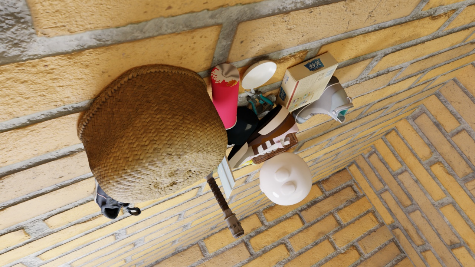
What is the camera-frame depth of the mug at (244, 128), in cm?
107.0
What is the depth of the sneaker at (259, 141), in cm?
114.2
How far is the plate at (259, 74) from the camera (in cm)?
89.0
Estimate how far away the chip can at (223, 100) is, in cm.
88.1
